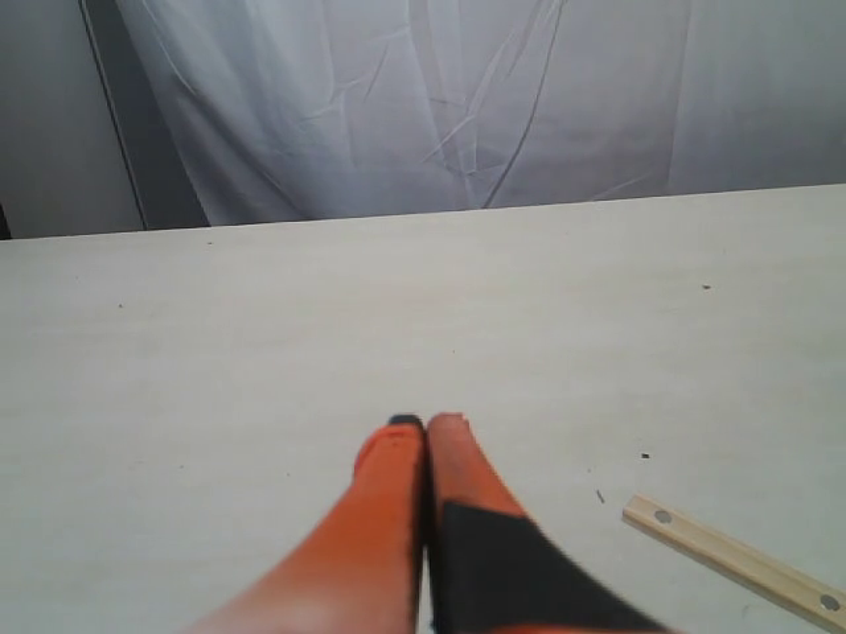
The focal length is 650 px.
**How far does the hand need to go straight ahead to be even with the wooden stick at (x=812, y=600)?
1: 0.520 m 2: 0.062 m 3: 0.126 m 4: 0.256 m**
3

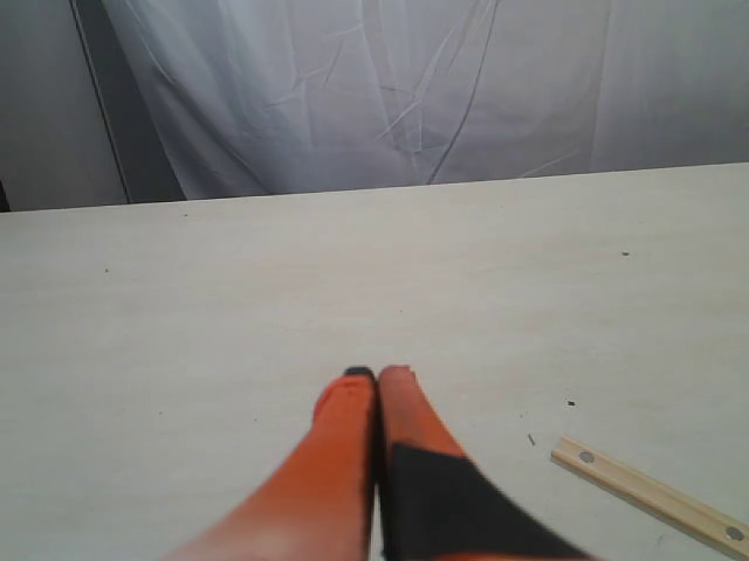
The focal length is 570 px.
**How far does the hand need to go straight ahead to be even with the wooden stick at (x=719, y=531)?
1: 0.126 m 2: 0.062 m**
1

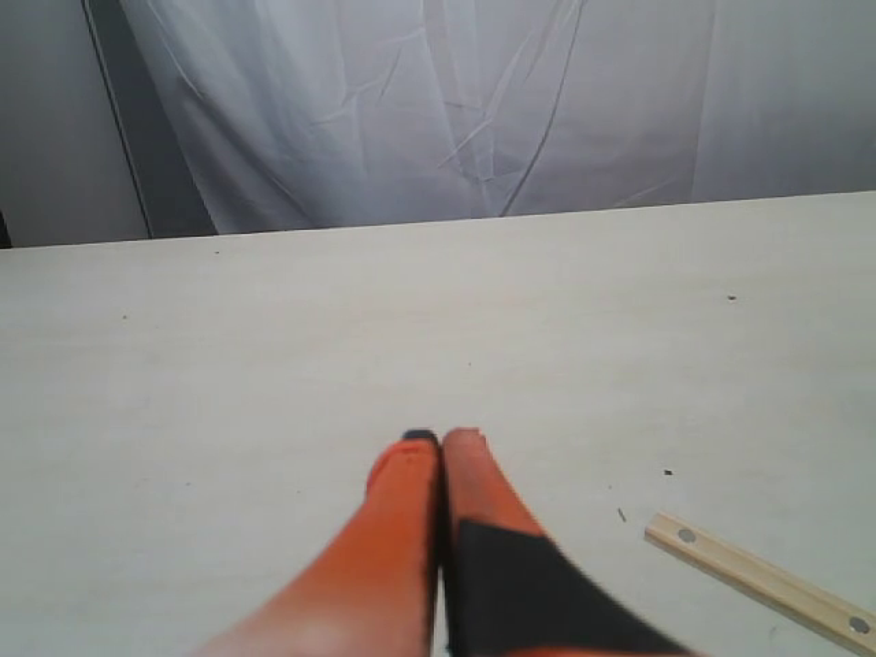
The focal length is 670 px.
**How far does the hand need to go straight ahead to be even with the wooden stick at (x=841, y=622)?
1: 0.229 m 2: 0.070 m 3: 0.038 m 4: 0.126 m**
4

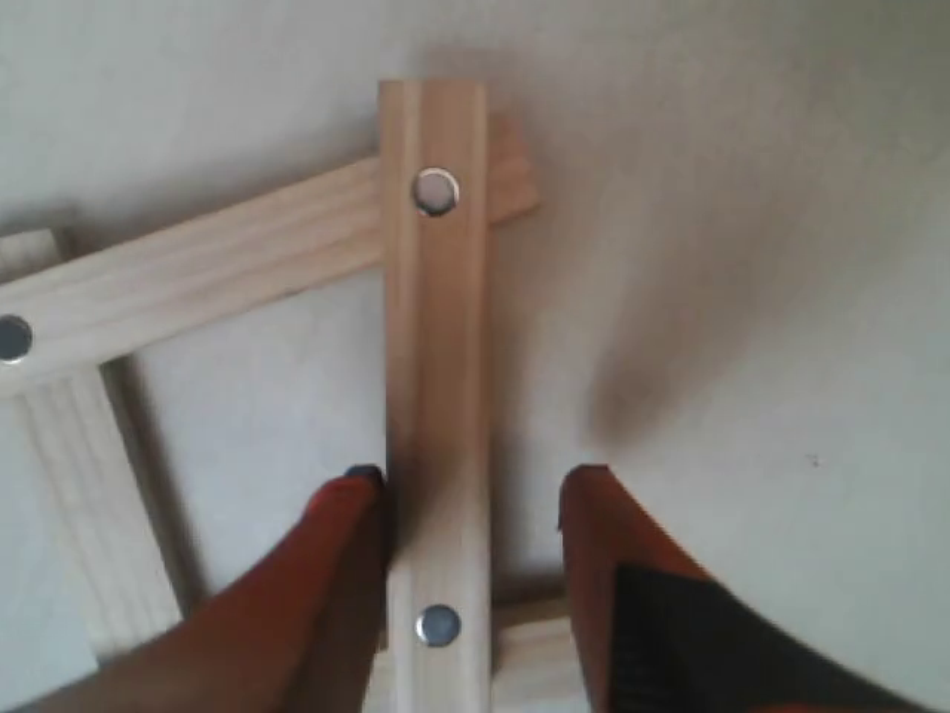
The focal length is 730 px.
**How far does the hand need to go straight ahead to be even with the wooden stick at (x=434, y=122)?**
0.009 m.

